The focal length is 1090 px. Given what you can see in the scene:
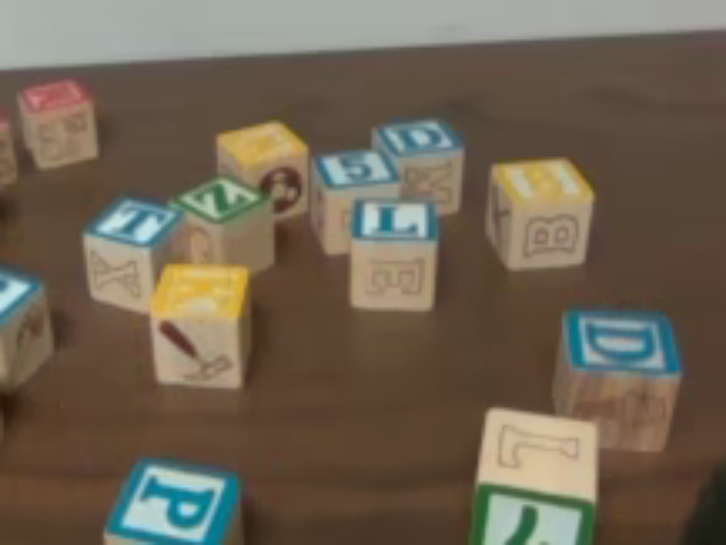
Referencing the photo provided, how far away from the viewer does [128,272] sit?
0.394m

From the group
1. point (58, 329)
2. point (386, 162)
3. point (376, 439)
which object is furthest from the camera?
point (386, 162)

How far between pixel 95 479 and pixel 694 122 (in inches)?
13.62

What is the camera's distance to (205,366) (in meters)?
0.366

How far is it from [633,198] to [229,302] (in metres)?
0.205

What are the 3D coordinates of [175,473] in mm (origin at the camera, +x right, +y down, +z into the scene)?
(-51, 55, 294)

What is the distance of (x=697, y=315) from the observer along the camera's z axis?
418 millimetres

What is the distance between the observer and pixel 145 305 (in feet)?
1.318

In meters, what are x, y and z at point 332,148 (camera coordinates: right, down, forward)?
(-0.016, -0.059, 0.522)

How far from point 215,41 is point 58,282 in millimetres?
232

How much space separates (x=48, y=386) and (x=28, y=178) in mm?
155

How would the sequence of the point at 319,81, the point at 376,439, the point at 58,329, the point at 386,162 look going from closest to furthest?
the point at 376,439 → the point at 58,329 → the point at 386,162 → the point at 319,81

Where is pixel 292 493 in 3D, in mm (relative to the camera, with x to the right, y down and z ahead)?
(-22, 67, 334)

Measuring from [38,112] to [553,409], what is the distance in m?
0.265

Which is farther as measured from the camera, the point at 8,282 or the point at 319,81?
the point at 319,81

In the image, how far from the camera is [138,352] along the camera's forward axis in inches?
15.21

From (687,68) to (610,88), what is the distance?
0.164 ft

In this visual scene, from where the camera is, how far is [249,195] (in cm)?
41.8

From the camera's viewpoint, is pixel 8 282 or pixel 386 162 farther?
pixel 386 162

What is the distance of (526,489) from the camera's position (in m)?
0.301

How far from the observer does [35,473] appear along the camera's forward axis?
333 millimetres

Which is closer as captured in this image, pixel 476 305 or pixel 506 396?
pixel 506 396

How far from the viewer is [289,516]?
32.6 centimetres
